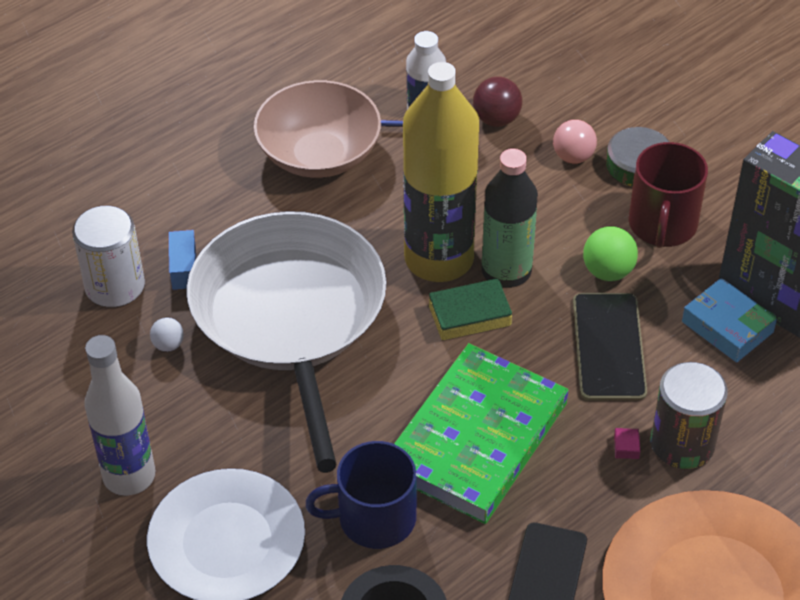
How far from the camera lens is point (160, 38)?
7.978 ft

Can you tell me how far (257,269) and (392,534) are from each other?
437 millimetres

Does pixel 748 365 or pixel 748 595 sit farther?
pixel 748 365

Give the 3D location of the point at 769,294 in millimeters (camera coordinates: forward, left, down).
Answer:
(2060, -444, -7)

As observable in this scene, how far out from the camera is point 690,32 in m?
2.431

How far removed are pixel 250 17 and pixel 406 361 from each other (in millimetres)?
666

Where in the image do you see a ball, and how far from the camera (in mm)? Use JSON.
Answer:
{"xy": [575, 141], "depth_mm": 2223}

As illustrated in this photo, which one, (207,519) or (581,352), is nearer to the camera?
(207,519)

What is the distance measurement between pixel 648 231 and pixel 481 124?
0.297 meters

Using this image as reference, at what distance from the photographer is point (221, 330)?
2.081 meters

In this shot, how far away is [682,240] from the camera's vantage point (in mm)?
2166

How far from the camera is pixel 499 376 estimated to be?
2.002 m

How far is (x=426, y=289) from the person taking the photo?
212.6 centimetres

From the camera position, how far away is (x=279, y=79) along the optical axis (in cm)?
237.5

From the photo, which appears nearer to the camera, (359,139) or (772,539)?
(772,539)

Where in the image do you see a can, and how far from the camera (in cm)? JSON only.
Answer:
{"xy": [108, 256], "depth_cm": 203.7}

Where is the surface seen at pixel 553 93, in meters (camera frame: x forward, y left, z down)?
(2.352, -0.210, -0.283)

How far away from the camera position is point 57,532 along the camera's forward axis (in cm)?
190.2

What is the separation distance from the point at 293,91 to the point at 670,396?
0.715m
